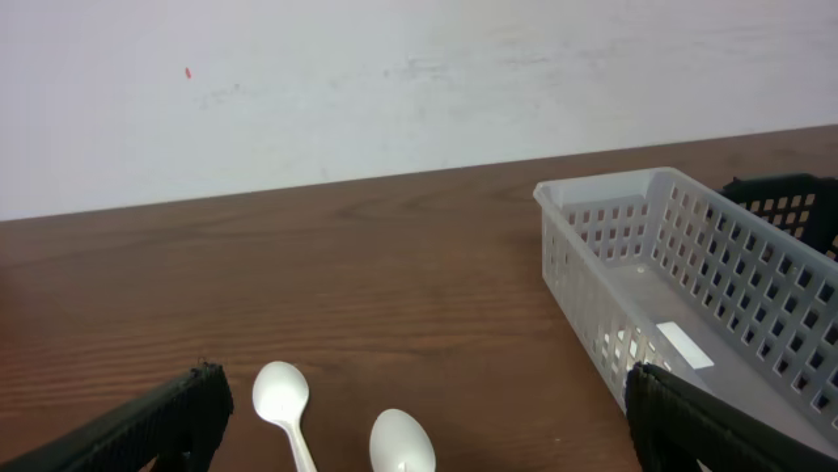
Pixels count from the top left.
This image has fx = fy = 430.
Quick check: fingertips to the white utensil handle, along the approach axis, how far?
121 millimeters

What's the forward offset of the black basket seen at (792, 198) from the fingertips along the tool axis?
256 millimeters

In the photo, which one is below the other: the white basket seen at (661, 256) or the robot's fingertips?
the robot's fingertips

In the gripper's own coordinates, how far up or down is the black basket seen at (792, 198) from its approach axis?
down by 52 millimeters

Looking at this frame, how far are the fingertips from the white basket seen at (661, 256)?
355 millimeters

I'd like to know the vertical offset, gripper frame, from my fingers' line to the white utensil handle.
down by 163 millimeters

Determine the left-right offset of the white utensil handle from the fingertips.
left by 82 millimeters

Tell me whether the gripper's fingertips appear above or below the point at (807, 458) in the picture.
above

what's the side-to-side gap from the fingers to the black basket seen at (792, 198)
right by 306 millimeters

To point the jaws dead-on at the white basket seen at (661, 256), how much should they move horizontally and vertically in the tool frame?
right by 214 millimeters, down by 109 millimeters

